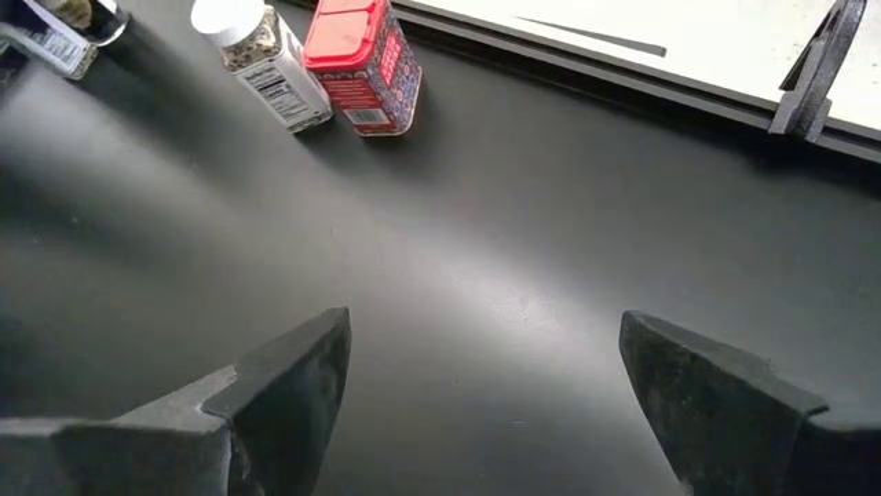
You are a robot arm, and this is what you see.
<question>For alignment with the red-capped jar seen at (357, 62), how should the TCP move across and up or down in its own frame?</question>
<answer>Left by 6.6 centimetres and up by 6.8 centimetres</answer>
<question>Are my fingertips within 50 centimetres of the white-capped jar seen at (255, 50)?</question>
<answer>Yes</answer>
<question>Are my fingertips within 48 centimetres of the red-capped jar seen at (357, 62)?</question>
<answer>Yes</answer>
